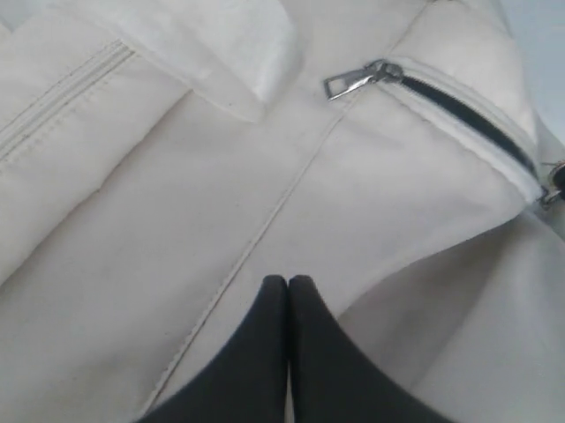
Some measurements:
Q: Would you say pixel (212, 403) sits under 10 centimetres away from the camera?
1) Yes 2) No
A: 1)
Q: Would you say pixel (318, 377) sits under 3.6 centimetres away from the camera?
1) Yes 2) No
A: 2)
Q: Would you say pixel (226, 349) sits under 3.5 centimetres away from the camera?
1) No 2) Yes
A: 1)
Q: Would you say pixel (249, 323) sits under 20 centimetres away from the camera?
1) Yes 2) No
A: 1)
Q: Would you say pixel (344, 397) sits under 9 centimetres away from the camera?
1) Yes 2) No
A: 1)
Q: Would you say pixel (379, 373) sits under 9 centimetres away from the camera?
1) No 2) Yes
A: 2)
